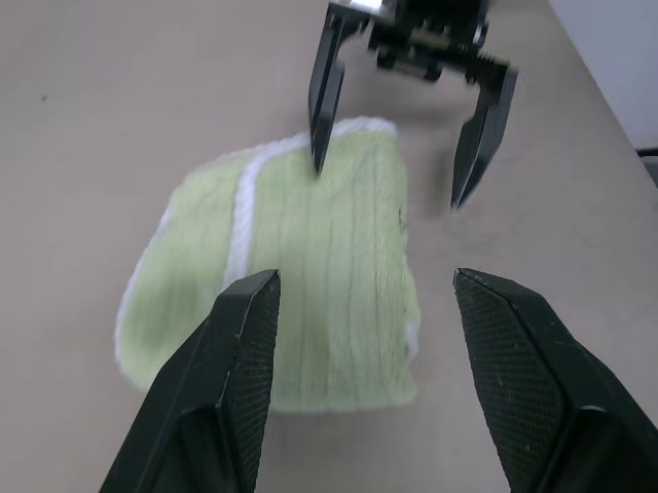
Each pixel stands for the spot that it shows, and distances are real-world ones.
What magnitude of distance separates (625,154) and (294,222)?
0.188 m

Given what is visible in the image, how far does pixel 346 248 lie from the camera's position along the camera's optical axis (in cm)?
19.4

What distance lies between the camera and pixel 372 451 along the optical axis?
151mm

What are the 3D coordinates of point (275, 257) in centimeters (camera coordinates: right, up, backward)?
(-2.6, -0.5, -19.6)

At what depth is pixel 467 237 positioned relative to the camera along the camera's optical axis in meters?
0.211

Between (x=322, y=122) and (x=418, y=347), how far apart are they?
0.115 m

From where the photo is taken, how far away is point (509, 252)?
0.203 m

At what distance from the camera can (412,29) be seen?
0.199 meters

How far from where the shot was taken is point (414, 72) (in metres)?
0.230

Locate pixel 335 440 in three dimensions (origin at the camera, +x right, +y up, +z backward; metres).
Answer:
(0.003, -0.075, -0.158)

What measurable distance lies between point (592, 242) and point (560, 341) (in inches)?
6.33

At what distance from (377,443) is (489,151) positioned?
0.463 feet

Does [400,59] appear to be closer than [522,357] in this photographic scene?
No

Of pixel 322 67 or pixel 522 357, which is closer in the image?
pixel 522 357

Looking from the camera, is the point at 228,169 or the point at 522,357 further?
the point at 228,169

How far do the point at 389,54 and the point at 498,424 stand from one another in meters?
0.204

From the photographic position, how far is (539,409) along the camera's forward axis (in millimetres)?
65

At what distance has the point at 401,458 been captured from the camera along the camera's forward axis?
146mm

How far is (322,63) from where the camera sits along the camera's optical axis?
0.200m

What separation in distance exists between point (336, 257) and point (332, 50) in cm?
10.3

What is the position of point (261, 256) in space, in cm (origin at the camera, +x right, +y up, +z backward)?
(-3.3, -0.4, -19.8)
